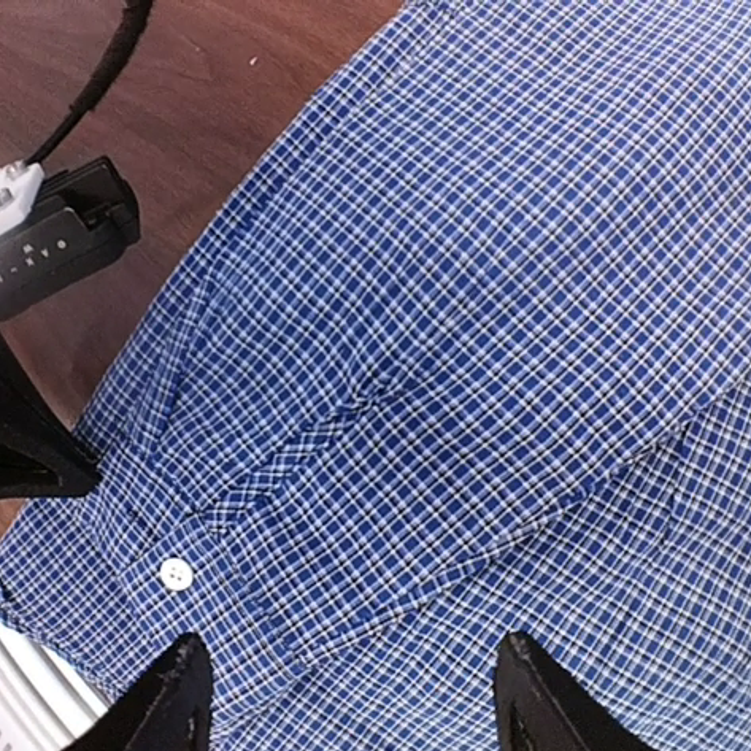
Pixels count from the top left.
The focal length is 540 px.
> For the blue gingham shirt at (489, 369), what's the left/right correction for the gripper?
Right 4.5 cm.
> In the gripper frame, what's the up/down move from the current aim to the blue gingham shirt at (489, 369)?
Up 2.1 cm.
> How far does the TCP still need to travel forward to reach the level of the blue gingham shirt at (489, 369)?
9.5 cm.
